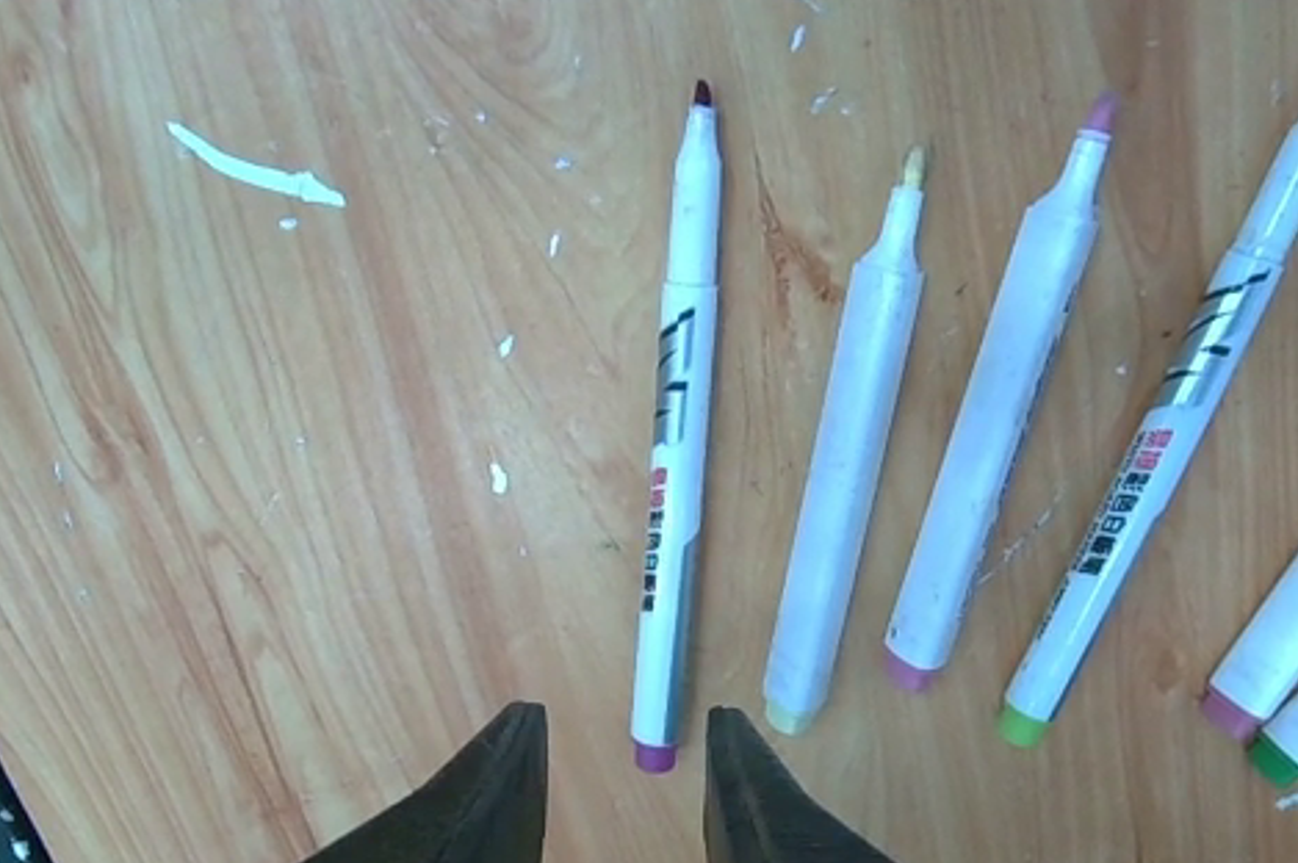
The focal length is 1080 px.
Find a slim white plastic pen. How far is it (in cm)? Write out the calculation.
Pixel: (687, 297)
Opposite edges: (656, 770), (706, 83)
Apparent span = √((706 - 656)² + (770 - 83)²) = 689 px
True span ≈ 13.1 cm
Depth = focal length · true span / apparent span = 1080 · 13.1 / 689 = 20.5 cm
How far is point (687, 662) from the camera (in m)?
0.227
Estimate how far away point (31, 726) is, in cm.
24.6
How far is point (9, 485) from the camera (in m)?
0.224
